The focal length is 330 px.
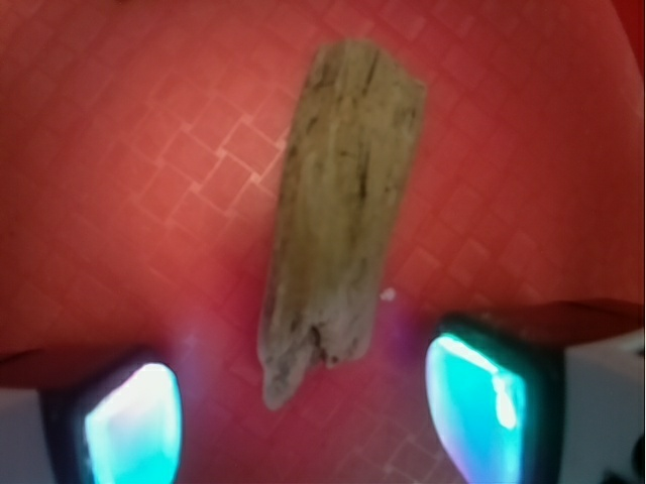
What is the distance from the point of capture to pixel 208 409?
0.215 ft

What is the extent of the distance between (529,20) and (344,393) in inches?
3.82

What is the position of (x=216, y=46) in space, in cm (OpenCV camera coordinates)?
(-1.8, -3.9, 6.3)

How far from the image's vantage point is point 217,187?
0.064 meters

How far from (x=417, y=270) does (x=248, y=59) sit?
5.5 cm

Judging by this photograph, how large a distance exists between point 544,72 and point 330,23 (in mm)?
53

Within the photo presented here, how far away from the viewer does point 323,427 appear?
2.73 inches

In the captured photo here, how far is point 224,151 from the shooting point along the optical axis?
64mm

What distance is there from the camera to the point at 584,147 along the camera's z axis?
7.6 centimetres

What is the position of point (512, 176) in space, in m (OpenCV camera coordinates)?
(0.047, -0.016, 0.073)

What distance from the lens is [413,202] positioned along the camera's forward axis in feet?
0.229

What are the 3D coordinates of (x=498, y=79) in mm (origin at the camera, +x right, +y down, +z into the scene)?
(43, -38, 72)

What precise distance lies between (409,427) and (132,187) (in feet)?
0.251

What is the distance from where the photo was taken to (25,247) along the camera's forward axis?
59 mm

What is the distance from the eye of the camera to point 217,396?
0.216 ft

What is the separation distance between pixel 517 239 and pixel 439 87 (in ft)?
0.126

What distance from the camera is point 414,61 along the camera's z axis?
0.069 m

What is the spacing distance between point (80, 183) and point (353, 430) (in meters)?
0.074
